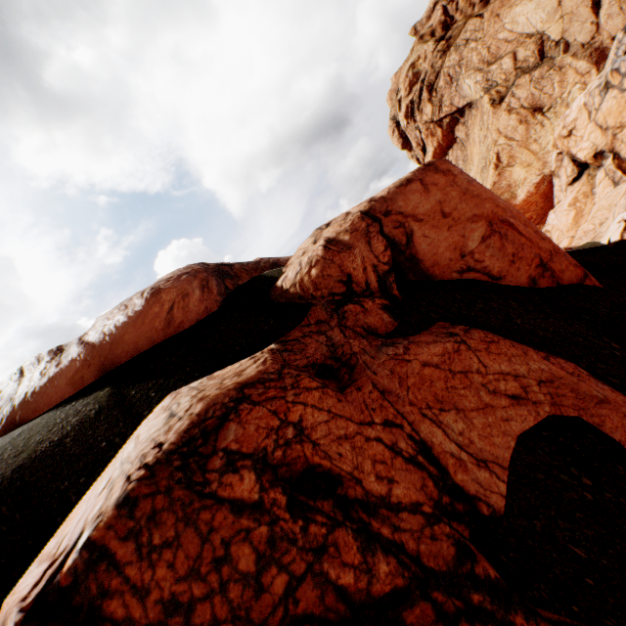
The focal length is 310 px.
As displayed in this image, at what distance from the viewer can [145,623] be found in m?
2.43

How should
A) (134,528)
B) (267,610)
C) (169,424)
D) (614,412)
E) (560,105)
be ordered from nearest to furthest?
(267,610) < (134,528) < (169,424) < (614,412) < (560,105)

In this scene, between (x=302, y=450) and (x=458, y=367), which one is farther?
(x=458, y=367)

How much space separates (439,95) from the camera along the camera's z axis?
1258 inches

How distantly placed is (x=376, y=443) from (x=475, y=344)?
8.31 feet

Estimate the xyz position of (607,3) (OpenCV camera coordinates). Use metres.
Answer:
(20.80, -21.84, 22.08)

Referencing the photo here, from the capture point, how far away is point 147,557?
256 centimetres

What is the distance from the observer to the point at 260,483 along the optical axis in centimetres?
286

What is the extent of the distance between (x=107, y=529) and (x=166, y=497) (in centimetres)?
53

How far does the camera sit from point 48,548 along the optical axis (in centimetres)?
312

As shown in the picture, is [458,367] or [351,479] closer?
[351,479]

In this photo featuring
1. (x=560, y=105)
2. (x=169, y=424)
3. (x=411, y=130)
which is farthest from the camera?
(x=411, y=130)

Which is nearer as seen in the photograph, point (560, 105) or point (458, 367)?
point (458, 367)

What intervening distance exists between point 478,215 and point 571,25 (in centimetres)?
2966

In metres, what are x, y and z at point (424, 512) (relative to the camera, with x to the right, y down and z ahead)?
(1.18, 2.11, 3.31)

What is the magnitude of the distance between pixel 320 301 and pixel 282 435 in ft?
11.2

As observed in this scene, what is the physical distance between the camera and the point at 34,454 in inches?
187

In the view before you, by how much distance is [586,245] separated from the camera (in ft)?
39.0

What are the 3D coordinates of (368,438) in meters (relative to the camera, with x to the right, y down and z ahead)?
(0.67, 1.53, 3.80)

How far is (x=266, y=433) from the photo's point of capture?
327cm

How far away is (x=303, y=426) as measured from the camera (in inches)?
136

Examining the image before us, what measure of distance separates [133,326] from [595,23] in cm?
3584

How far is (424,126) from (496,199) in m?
32.4
